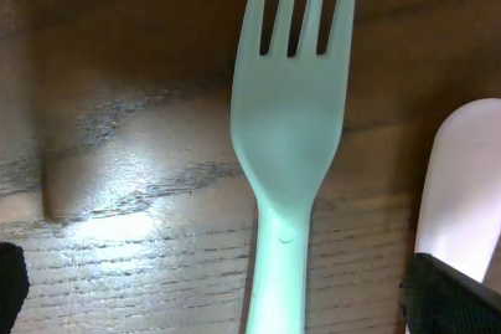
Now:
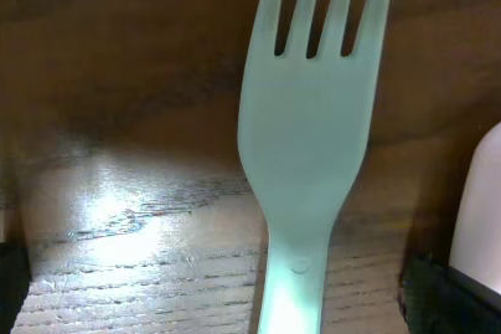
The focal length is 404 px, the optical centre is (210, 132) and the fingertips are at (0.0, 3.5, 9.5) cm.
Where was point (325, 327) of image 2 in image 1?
[311, 295]
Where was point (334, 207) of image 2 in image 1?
[314, 187]
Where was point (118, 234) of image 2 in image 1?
[127, 212]
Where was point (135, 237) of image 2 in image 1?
[143, 215]
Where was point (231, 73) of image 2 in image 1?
[224, 71]
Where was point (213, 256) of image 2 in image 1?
[211, 232]
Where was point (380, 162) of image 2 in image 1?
[354, 146]
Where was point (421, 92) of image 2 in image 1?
[387, 85]
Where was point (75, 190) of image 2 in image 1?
[90, 174]
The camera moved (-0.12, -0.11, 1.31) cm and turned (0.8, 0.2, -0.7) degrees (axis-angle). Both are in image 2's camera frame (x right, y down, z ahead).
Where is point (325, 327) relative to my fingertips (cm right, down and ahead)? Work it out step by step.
Match in image 1: (311, 295)
Lens distortion: small
Corrected for the turn = (311, 295) rotated by (-0.8, -0.2, 0.7) degrees = (308, 303)
Shift in y = 303 - 327 = -24 px
Pixels from centre = 303 - 132 = 171 px
Depth = (focal length * move down - pixels from centre * move ahead) / shift = (404 * (-0.11) - 171 * 1.31) / (-24) = (-44.44 - 224.01) / (-24) = -268.45 / (-24) = 11.2 cm
Right of the camera = (x - centre x) * depth / focal length = (325 - 210) * 11.2 / 404 = 3.2 cm
Down from the camera = (y - centre y) * depth / focal length = (327 - 132) * 11.2 / 404 = 5.4 cm
From the fingertips = (right, down, depth) - fingertips = (3.2, 5.4, 11.2) - (0.0, 3.5, 9.5) = (3.2, 1.9, 1.7) cm
Is that point where the fingertips would close? no
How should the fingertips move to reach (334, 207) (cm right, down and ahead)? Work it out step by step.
Match in image 1: (314, 187)
Lens distortion: small
Corrected for the turn = (314, 187) rotated by (-0.8, -0.2, 0.7) degrees = (312, 194)
Shift in x = 312 - 334 = -22 px
Pixels from centre = 312 - 210 = 102 px
Depth = (focal length * move right - pixels from centre * move ahead) / shift = (404 * (-0.12) - 102 * 1.31) / (-22) = (-48.48 - 133.62) / (-22) = -182.1 / (-22) = 8.3 cm
Right of the camera = (x - centre x) * depth / focal length = (334 - 210) * 8.3 / 404 = 2.5 cm
Down from the camera = (y - centre y) * depth / focal length = (207 - 132) * 8.3 / 404 = 1.5 cm
From the fingertips = (right, down, depth) - fingertips = (2.5, 1.5, 8.3) - (0.0, 3.5, 9.5) = (2.5, -2.0, -1.2) cm
Is that point where the fingertips would close? no
